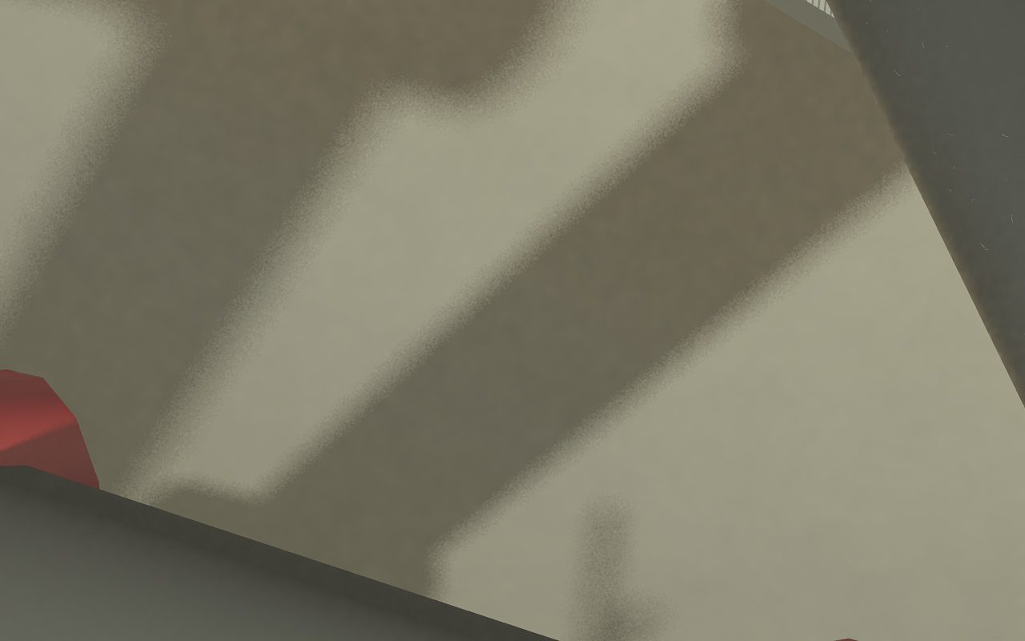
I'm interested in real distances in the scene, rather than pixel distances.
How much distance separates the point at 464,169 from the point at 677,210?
0.122 meters

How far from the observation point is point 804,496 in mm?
1580

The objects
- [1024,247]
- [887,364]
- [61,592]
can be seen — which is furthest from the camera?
[887,364]

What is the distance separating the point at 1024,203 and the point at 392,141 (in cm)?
65.3

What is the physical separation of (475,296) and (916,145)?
2.156ft

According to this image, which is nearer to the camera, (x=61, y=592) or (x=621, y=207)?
(x=61, y=592)

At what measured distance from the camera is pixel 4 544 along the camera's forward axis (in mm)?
689

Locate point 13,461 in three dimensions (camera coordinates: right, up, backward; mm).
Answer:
(-140, -40, -720)

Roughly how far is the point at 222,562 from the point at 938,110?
30.7cm

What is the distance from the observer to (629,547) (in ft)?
5.376

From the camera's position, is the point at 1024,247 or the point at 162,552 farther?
the point at 1024,247

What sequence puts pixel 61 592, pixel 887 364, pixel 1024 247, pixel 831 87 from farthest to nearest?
pixel 887 364 > pixel 831 87 > pixel 1024 247 > pixel 61 592

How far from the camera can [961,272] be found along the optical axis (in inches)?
33.61

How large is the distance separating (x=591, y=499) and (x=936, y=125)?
0.785m

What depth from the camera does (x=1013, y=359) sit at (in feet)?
2.686

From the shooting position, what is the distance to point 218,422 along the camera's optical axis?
5.292ft

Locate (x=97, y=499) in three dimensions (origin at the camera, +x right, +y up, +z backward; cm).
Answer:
(-11.5, -4.9, -70.7)

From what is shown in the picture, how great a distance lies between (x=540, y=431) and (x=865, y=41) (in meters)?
0.709

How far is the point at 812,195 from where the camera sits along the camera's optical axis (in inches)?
55.41

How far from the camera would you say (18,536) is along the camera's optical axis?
2.262 ft

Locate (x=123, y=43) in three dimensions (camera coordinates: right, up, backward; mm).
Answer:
(-213, 152, -1405)

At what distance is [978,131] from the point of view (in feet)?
2.750
